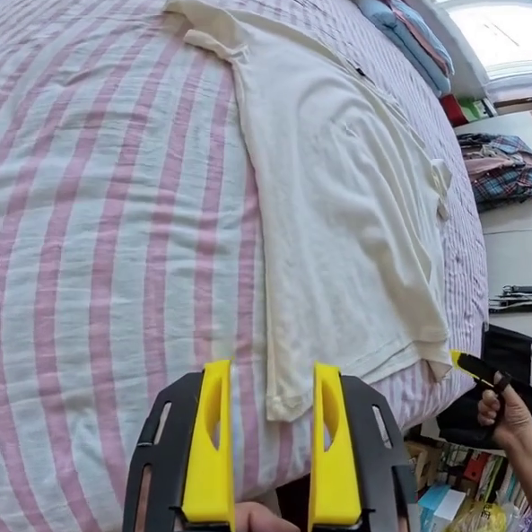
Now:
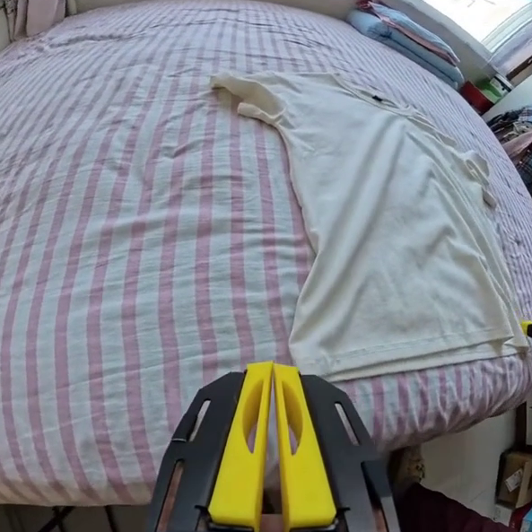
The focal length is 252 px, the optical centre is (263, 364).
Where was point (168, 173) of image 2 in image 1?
[48, 106]
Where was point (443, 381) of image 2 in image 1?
hidden
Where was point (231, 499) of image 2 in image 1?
moved
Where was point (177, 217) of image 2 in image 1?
[36, 171]
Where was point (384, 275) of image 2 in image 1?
[316, 283]
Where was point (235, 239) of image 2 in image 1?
[111, 208]
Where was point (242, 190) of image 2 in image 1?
[142, 135]
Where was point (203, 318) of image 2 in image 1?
[47, 338]
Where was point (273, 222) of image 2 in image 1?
[175, 186]
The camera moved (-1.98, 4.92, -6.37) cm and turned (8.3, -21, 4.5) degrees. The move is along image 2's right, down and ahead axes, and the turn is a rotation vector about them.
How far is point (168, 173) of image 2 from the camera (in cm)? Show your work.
Same point in image 1: (48, 106)
Lens distortion: too large to triangulate
Estimated depth ≈ 20.5 cm
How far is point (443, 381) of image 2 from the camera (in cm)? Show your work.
Same point in image 1: hidden, so can't triangulate
Estimated depth ≈ 24.0 cm
